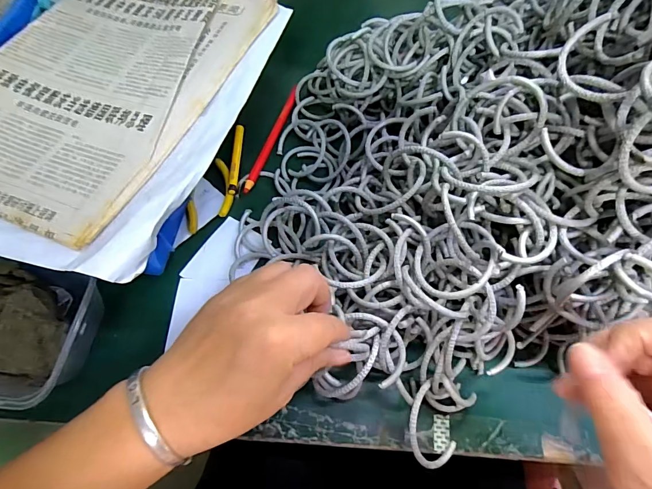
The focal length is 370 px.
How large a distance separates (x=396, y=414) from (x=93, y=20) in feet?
1.429

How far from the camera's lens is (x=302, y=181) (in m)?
0.392

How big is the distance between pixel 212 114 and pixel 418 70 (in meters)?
0.198

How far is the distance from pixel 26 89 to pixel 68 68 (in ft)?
0.119

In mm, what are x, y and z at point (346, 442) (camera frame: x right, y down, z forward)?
(16, 157, 293)

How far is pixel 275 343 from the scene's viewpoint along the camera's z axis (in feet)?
0.607

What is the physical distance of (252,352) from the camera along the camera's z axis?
0.183m

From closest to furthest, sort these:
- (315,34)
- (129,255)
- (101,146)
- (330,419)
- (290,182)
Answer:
1. (129,255)
2. (101,146)
3. (330,419)
4. (290,182)
5. (315,34)

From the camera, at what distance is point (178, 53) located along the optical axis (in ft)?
0.996

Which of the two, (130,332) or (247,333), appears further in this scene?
(130,332)

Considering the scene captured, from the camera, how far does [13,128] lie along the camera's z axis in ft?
0.919

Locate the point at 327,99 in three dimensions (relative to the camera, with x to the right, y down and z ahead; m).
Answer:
(0.002, -0.170, 0.434)

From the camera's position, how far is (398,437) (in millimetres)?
294

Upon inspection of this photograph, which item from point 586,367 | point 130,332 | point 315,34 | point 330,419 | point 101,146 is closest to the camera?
point 586,367

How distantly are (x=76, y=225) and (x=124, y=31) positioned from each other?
7.93 inches

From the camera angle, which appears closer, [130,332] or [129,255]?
[129,255]

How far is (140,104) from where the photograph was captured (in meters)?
0.286

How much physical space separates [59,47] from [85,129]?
0.104 meters

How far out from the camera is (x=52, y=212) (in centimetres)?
24.2

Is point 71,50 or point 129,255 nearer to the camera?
point 129,255

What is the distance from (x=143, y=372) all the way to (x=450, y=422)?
0.238 metres

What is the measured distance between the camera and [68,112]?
28.8cm

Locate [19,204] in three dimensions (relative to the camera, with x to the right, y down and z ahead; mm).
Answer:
(-202, -27, 244)
